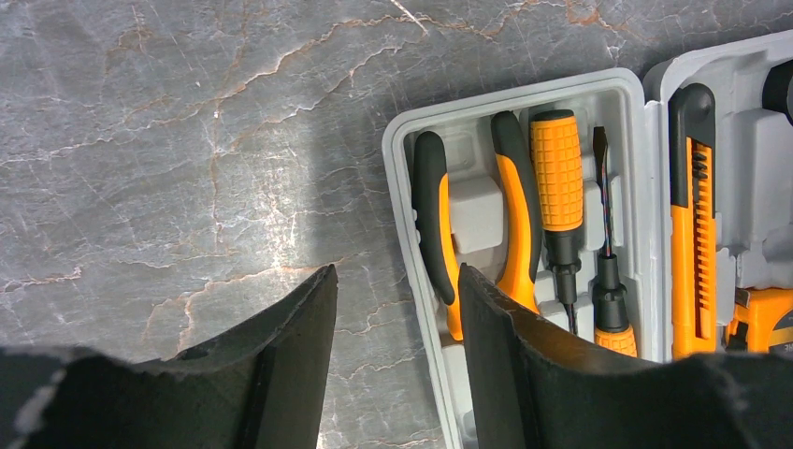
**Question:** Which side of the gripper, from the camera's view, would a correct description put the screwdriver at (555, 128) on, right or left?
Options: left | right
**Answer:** right

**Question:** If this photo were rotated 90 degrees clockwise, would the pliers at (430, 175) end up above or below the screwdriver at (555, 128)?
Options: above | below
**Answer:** above

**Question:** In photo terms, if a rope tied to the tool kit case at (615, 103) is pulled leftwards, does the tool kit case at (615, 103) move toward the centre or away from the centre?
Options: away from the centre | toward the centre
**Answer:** toward the centre

